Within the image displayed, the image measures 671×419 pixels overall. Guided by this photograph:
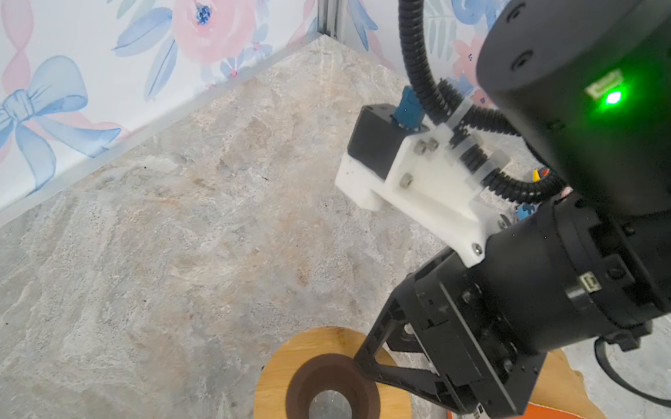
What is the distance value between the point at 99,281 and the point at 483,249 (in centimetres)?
38.2

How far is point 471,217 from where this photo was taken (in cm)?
19.5

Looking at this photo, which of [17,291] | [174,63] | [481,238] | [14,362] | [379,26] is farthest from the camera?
[379,26]

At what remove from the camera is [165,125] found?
56.0cm

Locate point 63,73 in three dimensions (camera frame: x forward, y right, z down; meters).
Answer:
(0.462, -0.307, -0.142)

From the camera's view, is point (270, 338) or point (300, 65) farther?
point (300, 65)

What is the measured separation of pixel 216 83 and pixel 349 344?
1.653 feet

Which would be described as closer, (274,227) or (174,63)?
(274,227)

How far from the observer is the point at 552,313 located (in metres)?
0.162

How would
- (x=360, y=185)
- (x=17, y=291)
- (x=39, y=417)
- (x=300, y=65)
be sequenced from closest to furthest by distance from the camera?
(x=360, y=185)
(x=39, y=417)
(x=17, y=291)
(x=300, y=65)

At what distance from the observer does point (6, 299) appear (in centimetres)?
38.0

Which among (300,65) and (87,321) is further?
(300,65)

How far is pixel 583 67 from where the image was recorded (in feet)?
0.321

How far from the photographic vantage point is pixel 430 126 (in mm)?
210

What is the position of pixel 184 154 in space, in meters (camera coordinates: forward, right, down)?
(0.521, -0.195, -0.064)

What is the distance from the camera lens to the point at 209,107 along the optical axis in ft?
1.912

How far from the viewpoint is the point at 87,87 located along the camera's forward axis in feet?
1.606

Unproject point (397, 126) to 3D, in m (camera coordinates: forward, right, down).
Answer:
(0.201, 0.031, -0.038)

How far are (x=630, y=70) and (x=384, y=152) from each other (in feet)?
0.384

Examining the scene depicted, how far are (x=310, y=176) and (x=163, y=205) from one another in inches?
7.08

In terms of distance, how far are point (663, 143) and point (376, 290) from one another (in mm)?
333

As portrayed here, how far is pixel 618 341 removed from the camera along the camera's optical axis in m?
0.162

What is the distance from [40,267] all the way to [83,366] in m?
0.122
